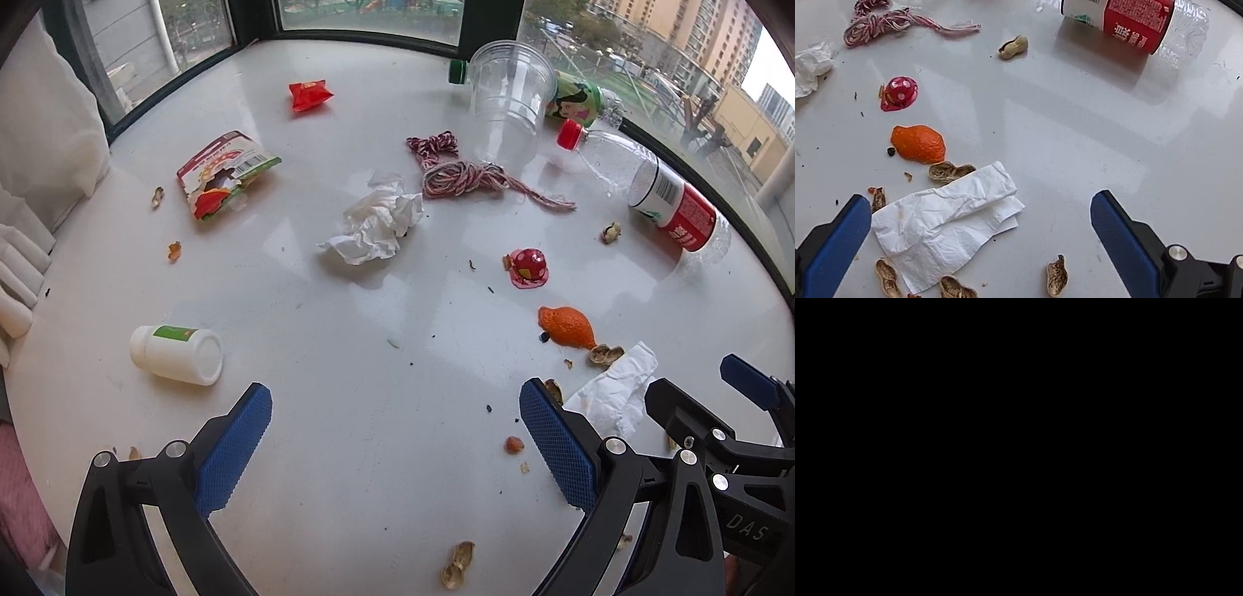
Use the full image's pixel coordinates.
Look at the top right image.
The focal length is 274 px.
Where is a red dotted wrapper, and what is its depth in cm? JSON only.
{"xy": [900, 92], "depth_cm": 20.5}
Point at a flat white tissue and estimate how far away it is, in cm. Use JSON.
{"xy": [947, 224], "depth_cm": 16.4}
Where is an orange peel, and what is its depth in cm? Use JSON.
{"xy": [918, 143], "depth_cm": 18.7}
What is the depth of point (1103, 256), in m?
0.147
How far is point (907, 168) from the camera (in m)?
0.187
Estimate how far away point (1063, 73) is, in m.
0.210
